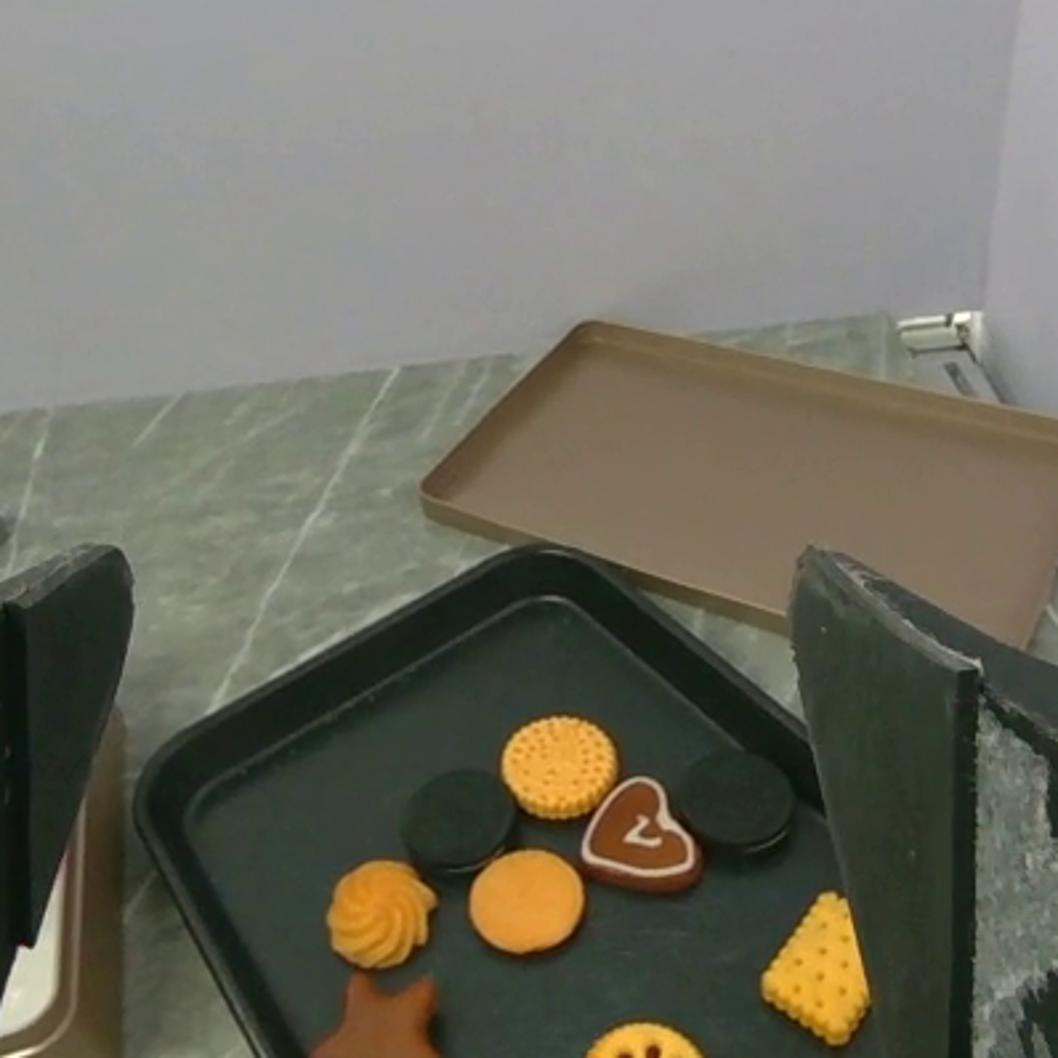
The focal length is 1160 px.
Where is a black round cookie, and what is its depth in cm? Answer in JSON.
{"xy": [461, 809], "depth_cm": 47.3}
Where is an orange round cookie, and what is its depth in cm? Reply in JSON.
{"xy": [554, 766], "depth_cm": 48.3}
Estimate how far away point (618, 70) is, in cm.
66.4
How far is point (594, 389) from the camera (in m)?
0.727
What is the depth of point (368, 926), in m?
0.435
